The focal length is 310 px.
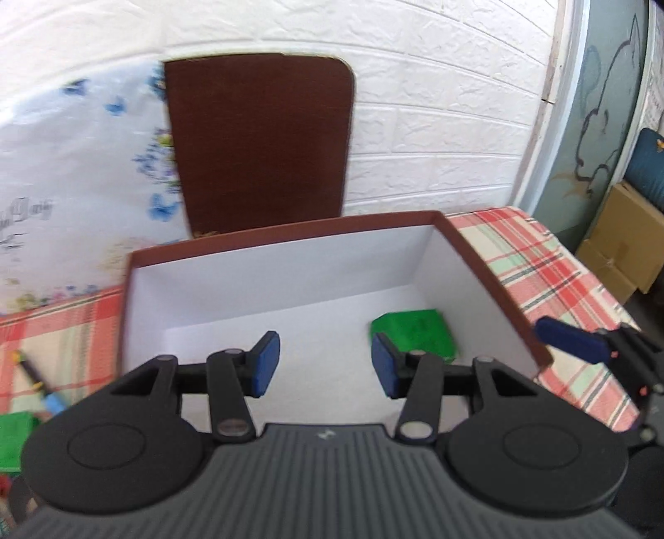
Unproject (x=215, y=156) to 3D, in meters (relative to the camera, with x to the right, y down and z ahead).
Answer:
(-0.113, -0.114, 0.296)

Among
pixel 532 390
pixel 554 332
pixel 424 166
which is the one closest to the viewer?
pixel 532 390

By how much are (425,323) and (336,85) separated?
0.270 m

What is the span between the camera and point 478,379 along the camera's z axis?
7.6cm

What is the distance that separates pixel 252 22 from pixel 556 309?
514mm

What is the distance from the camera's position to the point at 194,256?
0.230 metres

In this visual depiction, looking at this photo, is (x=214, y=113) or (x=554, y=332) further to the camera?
(x=214, y=113)

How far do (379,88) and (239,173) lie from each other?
206 mm

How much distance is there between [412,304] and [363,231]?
11.0 cm

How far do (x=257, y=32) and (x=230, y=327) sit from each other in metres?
0.302

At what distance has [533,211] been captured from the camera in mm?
639

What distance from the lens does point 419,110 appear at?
385mm

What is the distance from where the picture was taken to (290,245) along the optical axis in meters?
0.253

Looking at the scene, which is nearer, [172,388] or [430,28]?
[172,388]

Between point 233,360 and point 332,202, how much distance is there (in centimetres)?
32.4

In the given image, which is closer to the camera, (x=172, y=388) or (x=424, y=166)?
(x=172, y=388)

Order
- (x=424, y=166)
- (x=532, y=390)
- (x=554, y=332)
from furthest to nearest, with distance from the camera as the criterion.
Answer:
1. (x=424, y=166)
2. (x=554, y=332)
3. (x=532, y=390)

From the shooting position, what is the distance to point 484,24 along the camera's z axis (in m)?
0.315

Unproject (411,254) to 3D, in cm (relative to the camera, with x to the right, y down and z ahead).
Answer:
(9.0, -1.2, 30.8)

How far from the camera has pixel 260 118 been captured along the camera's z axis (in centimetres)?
29.2

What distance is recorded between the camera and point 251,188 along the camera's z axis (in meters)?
0.337

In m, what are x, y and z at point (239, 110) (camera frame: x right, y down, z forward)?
(-0.085, -0.158, 0.277)

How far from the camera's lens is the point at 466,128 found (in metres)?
0.441
